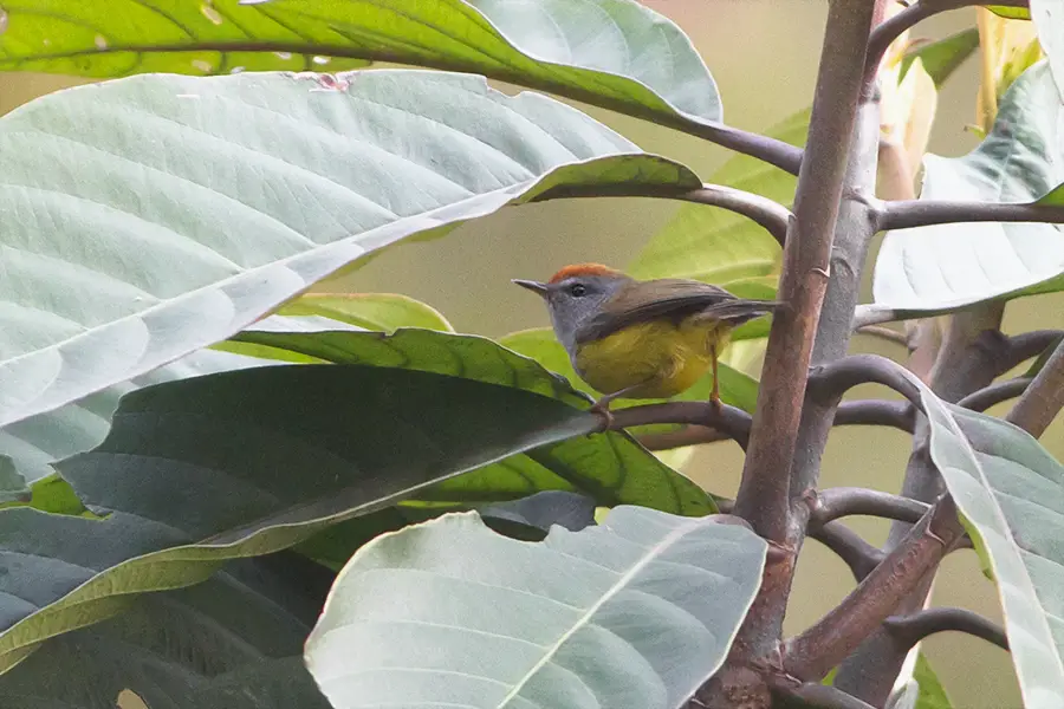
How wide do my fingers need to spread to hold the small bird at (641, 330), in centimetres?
5.3
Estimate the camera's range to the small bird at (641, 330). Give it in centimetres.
58.0
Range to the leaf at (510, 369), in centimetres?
43.1
